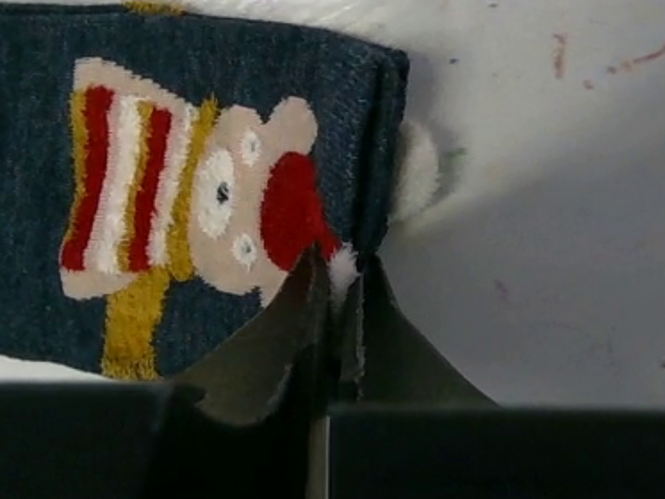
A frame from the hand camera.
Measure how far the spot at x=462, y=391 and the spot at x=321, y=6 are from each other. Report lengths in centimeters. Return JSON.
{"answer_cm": 9.4}
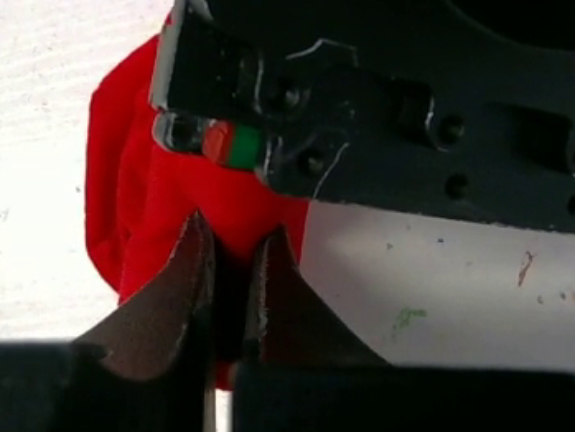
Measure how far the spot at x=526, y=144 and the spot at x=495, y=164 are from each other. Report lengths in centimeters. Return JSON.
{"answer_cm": 0.5}
